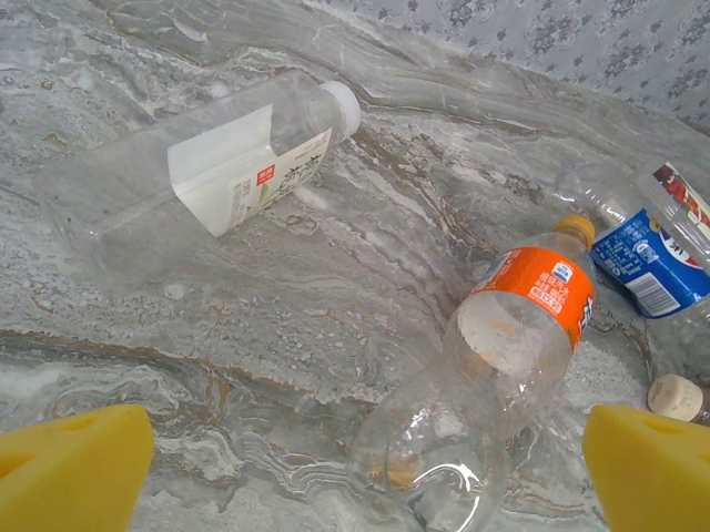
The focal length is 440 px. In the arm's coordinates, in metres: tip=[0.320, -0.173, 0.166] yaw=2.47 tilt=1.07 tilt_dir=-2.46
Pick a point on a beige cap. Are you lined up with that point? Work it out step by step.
Beige cap: at (673, 396)
Where the gripper would land if lowered vertically: (258, 496)
Offset right in the image ≈ 0.276 m
Offset up in the image ≈ 0.069 m
Image right, in the arm's axes = (cos(yaw), sin(yaw)) = (cos(2.47), sin(2.47)) = (-0.783, 0.622)
Image up, in the arm's axes = (-sin(yaw), cos(yaw)) = (-0.622, -0.783)
Move = offset right · image right + offset up · image up = 0.276 · (-0.783, 0.622) + 0.069 · (-0.622, -0.783) = (-0.259, 0.118) m
New position = tip + move = (0.320, -0.173) + (-0.259, 0.118) = (0.061, -0.055) m
Length of the move = √((-0.259)² + 0.118²) = 0.285 m
Lined up (within 0.02 m)? 0.285 ≥ 0.02, so no
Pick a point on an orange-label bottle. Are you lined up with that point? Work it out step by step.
Orange-label bottle: at (538, 274)
Where the gripper would land if lowered vertically: (258, 496)
Offset right in the image ≈ 0.137 m
Offset up in the image ≈ 0.115 m
Image right, in the arm's axes = (cos(yaw), sin(yaw)) = (cos(2.47), sin(2.47)) = (-0.783, 0.622)
Image up, in the arm's axes = (-sin(yaw), cos(yaw)) = (-0.622, -0.783)
Move = offset right · image right + offset up · image up = 0.137 · (-0.783, 0.622) + 0.115 · (-0.622, -0.783) = (-0.179, -0.005) m
New position = tip + move = (0.320, -0.173) + (-0.179, -0.005) = (0.141, -0.178) m
Length of the move = √((-0.179)² + (-0.005)²) = 0.179 m
Lined up (within 0.02 m)? 0.179 ≥ 0.02, so no
